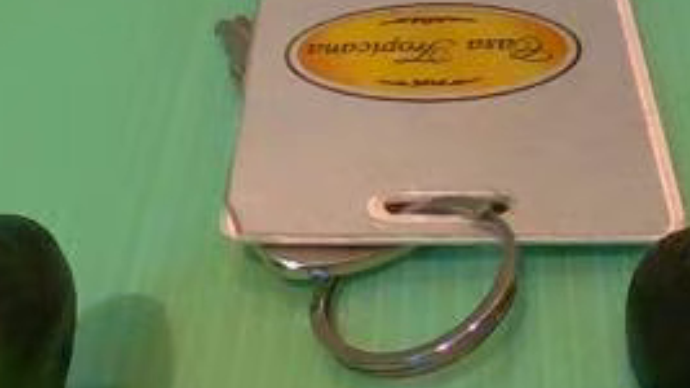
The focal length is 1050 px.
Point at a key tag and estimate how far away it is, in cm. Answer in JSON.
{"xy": [438, 68], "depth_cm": 13.4}
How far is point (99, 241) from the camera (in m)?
0.128
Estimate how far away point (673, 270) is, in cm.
10.0
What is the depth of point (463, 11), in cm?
14.2
